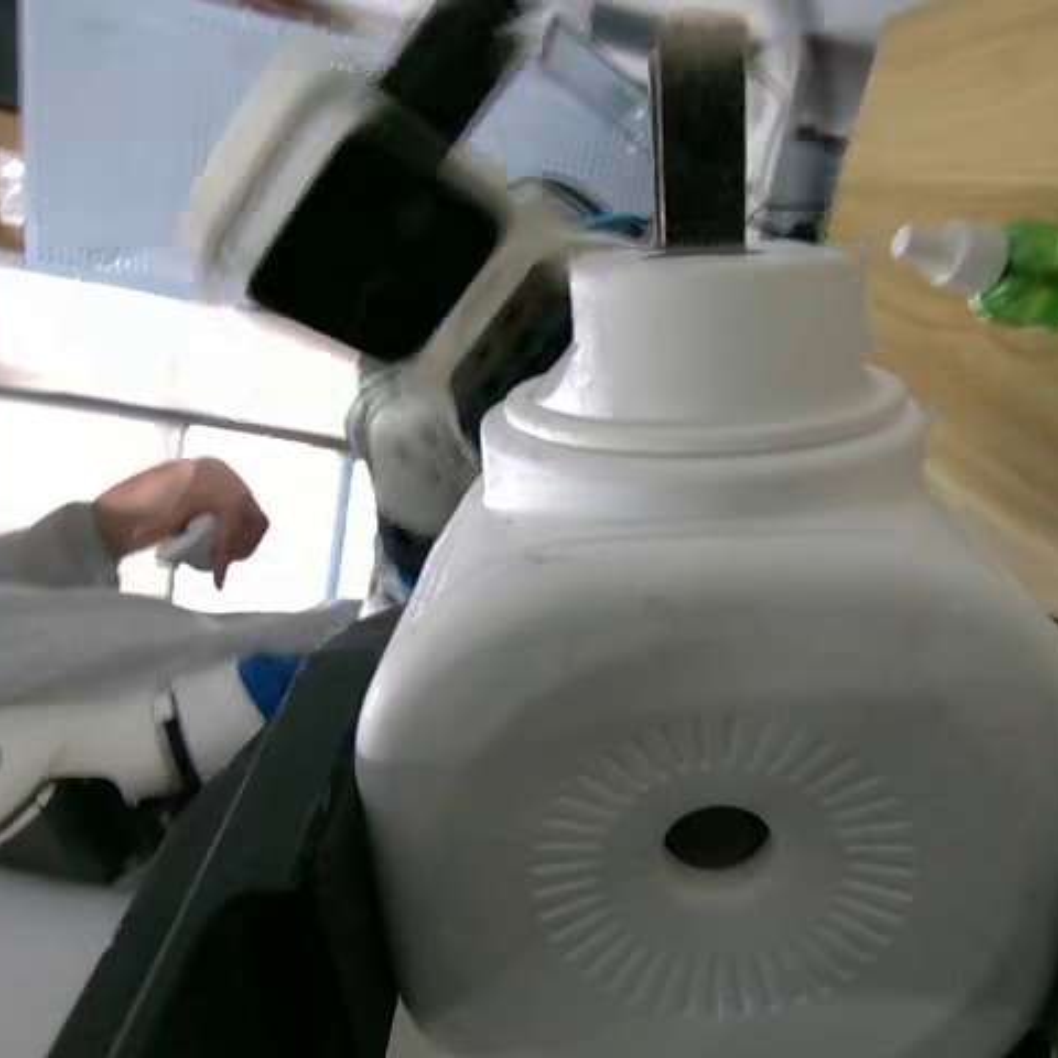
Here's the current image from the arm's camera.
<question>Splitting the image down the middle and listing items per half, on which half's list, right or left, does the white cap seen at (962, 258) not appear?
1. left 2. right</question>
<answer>1</answer>
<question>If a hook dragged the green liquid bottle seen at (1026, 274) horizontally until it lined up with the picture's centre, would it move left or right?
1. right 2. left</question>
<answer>2</answer>
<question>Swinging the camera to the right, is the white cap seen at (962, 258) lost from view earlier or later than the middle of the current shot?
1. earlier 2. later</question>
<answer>2</answer>
